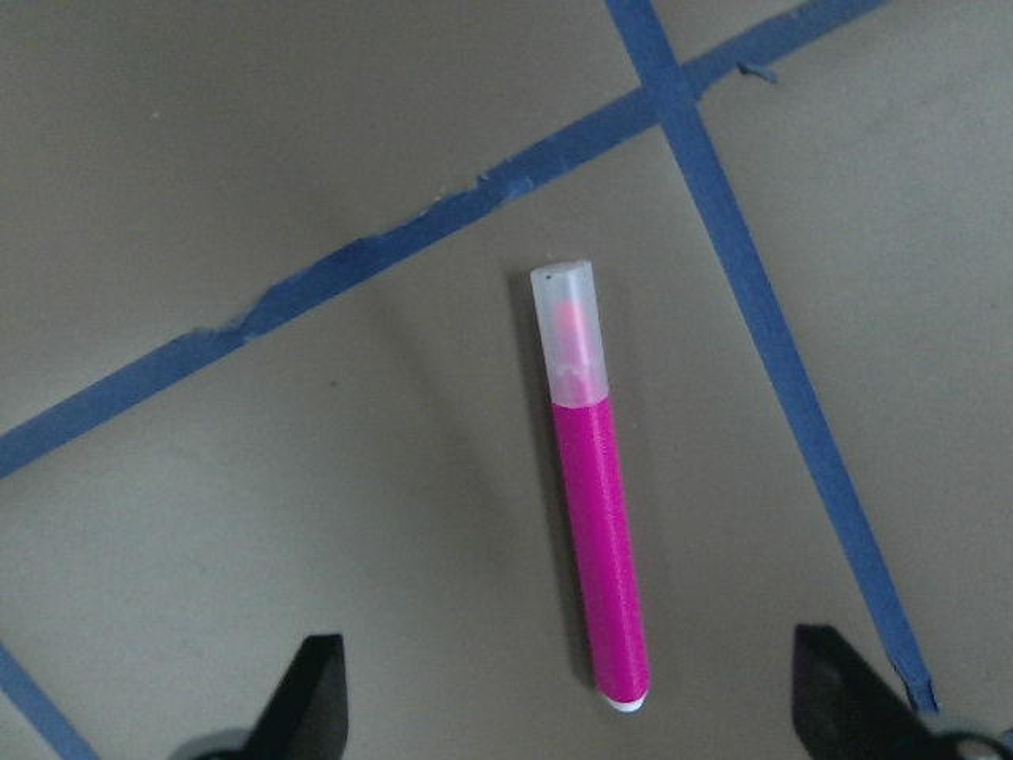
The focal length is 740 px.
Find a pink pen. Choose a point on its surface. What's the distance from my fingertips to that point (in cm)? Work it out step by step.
Where the fingertips would meet: pixel (563, 645), depth ≈ 16.0 cm
Pink pen: pixel (564, 285), depth ≈ 18.3 cm
Forward = object depth - fingertip depth = 18.3 - 16.0 = 2.3 cm
Right of the fingertips ≈ 0.2 cm
Down from the fingertips ≈ -8.1 cm
Straight-line distance = √(forward² + right² + down²) = √(2.3² + 0.2² + (-8.1)²) = 8.4 cm
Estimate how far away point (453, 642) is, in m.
0.221
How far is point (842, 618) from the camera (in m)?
0.226
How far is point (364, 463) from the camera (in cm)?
20.3
